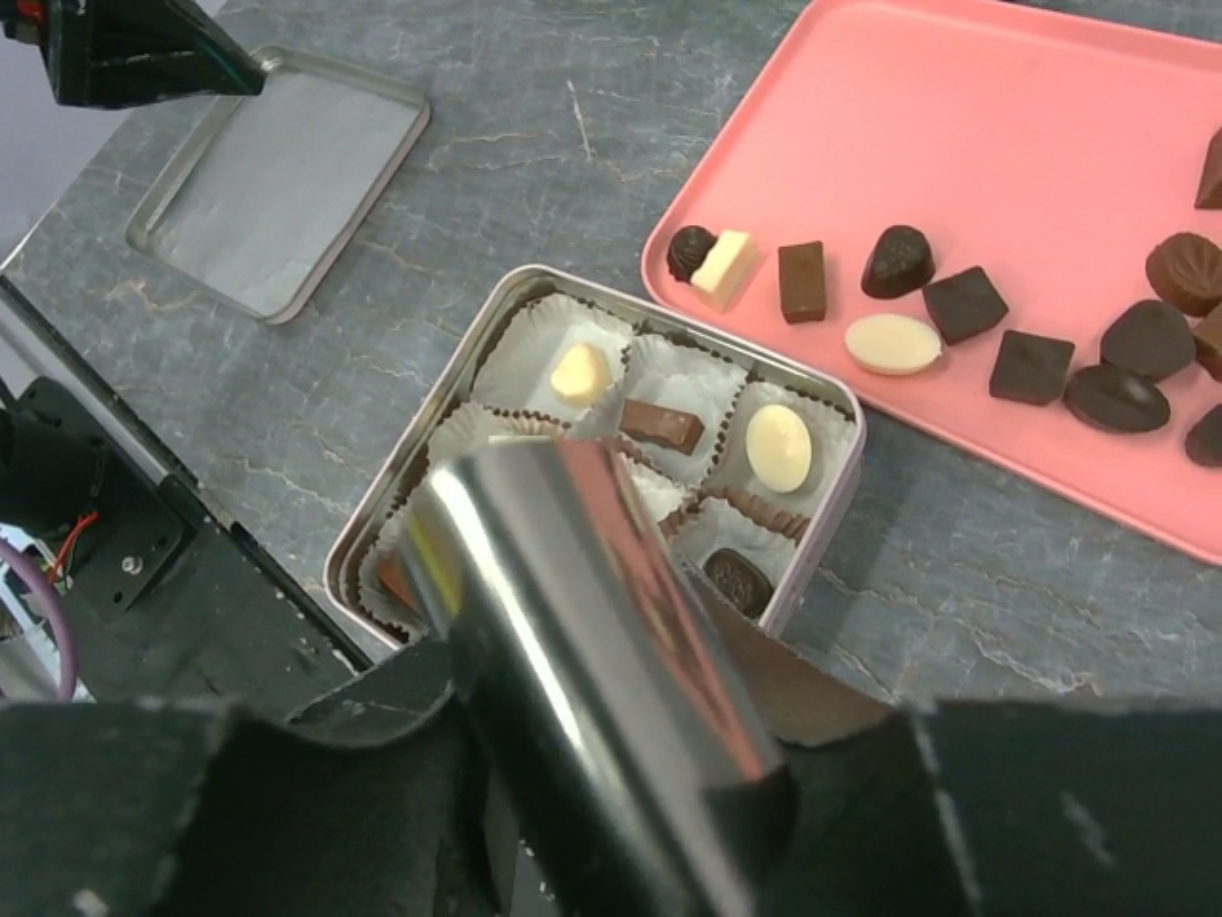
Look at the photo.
What distance separates the smooth pink tray from the camera? Answer in a sentence. Looking through the camera, the smooth pink tray is about 14.3 inches away.
What's the chocolate's width? Answer in a sentence. The real-world width of the chocolate is close to 1.6 inches.
How far off is the crinkled white paper cup from whoever took this picture? Answer in a sentence. The image puts the crinkled white paper cup at a depth of 13.8 inches.
How far is the square tin located at (835, 501) away from the crinkled white paper cup located at (673, 365)? Answer in a sentence. The actual distance between the square tin and the crinkled white paper cup is close to 4.2 inches.
The chocolate is how far from the camera? Tell me briefly. The chocolate appears at a camera distance of 12.9 inches.
